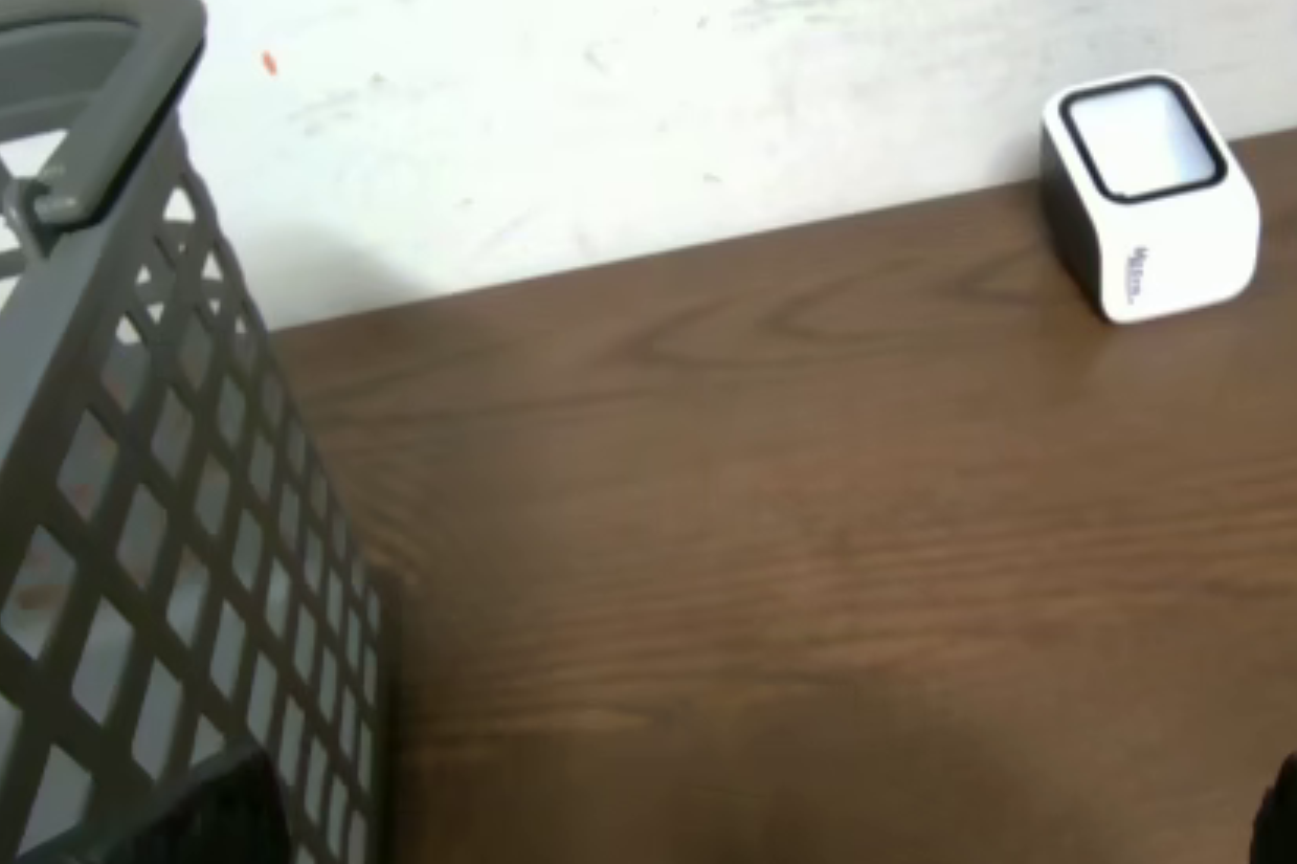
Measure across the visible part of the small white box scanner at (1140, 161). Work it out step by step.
True size: about 13.5 cm
Edge pixels: (1121, 79), (1175, 312)
Size in pixels = sqrt((1175 - 1121)^2 + (312 - 79)^2) = 239 px
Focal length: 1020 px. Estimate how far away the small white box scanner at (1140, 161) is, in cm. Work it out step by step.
Distance from the camera = focal length * true size / size in pixels = 1020 * 13.5 / 239 = 57.6 cm
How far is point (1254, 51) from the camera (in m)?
0.64
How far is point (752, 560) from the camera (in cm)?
47.7
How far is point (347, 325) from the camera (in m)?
0.67
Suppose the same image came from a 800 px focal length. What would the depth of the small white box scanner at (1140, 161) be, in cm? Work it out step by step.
Distance from the camera = focal length * true size / size in pixels = 800 * 13.5 / 239 = 45.2 cm
